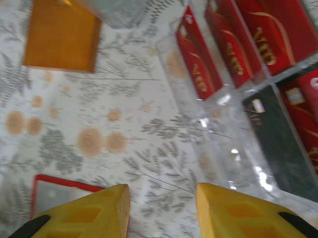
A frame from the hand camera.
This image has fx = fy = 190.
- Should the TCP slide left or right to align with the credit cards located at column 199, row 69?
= right
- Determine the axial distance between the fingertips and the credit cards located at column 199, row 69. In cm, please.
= 12.5
